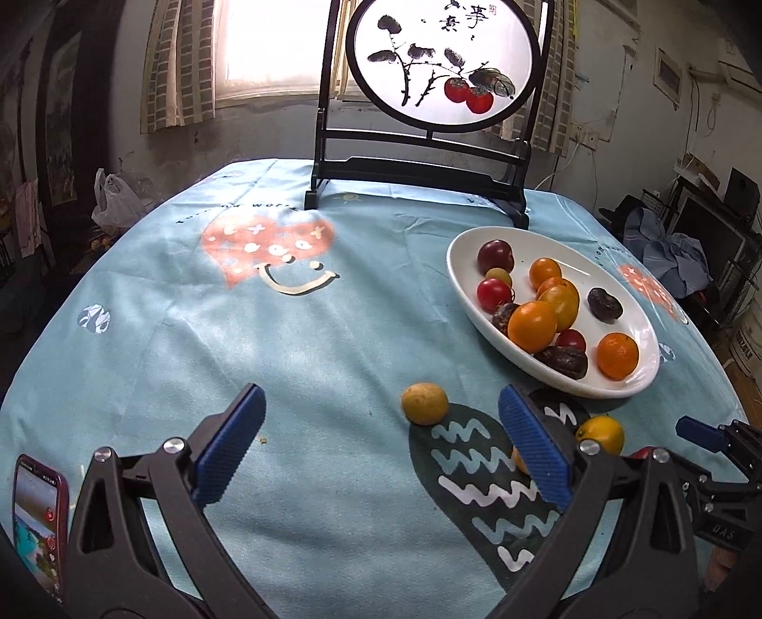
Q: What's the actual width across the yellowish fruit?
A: About 29 millimeters
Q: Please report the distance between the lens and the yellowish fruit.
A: About 160 millimeters
